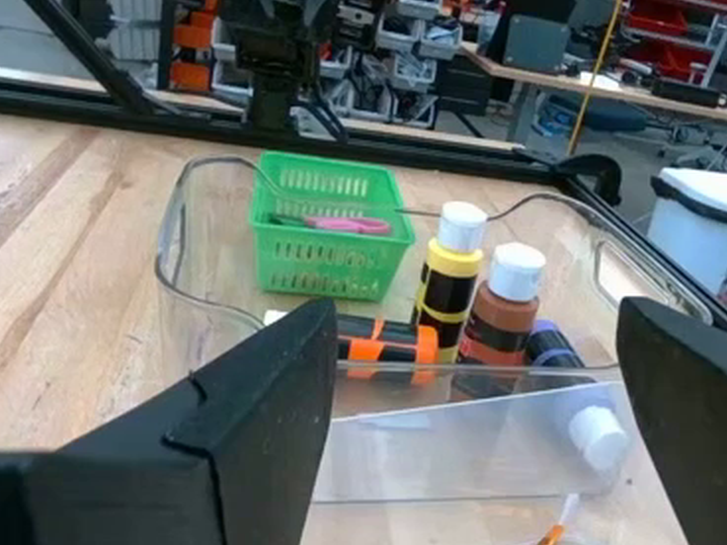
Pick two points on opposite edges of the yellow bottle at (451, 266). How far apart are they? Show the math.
True size ≈ 7.7 cm
Opposite edges: (435, 328), (468, 204)
Apparent size = √((468 − 435)² + (328 − 204)²) = 128 px
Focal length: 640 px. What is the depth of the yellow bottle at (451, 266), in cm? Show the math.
Distance = focal length × true size ÷ apparent size = 640 × 7.7 ÷ 128 = 38.5 cm
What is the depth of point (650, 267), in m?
0.609
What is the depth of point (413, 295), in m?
0.485
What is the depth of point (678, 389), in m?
0.086
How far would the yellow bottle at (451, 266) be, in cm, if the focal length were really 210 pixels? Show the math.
Distance = focal length × true size ÷ apparent size = 210 × 7.7 ÷ 128 = 12.6 cm
